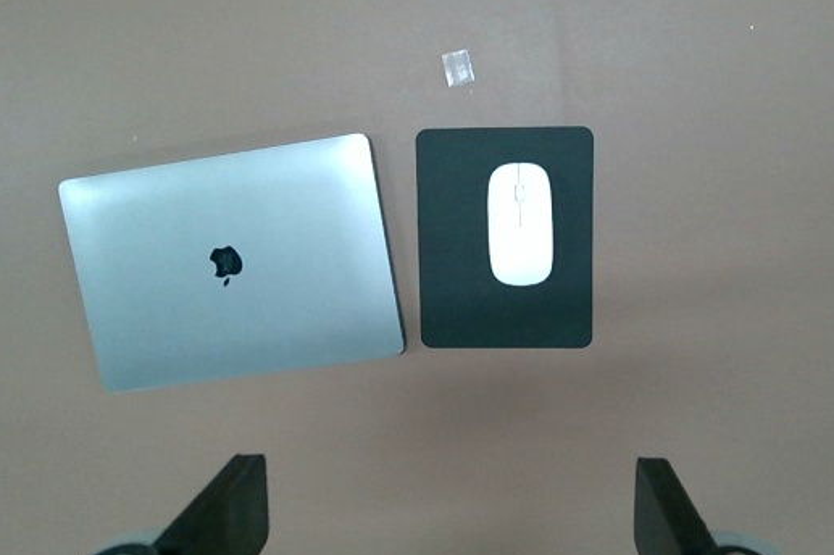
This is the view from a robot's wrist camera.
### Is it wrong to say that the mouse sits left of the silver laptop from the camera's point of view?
yes

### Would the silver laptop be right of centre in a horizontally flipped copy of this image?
yes

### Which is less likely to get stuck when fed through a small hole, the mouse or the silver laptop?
the mouse

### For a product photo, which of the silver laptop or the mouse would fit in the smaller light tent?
the mouse

